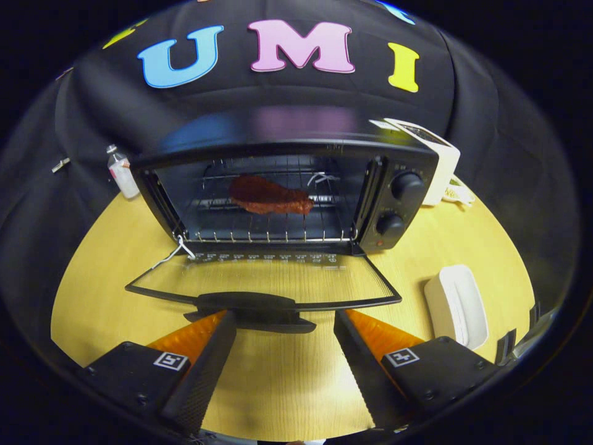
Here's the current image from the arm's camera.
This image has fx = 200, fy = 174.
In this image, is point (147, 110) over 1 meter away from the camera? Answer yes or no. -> No
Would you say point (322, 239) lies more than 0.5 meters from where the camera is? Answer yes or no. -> No
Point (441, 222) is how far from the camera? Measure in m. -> Around 0.35 meters.
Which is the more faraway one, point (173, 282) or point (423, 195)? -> Point (173, 282) is more distant.
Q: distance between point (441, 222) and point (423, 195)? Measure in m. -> About 0.23 meters apart.
